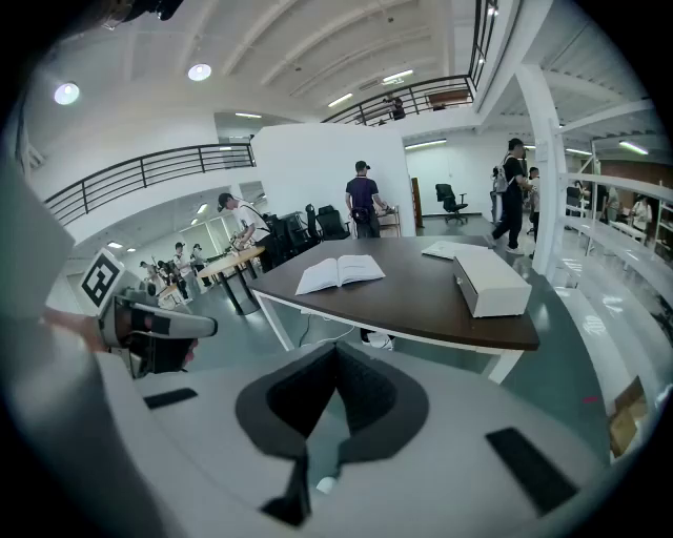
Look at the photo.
Where in the image do you see a book, and how far from the camera (in feet)? Don't guess: give null if it isn't shown.
(340,274), 2 ft
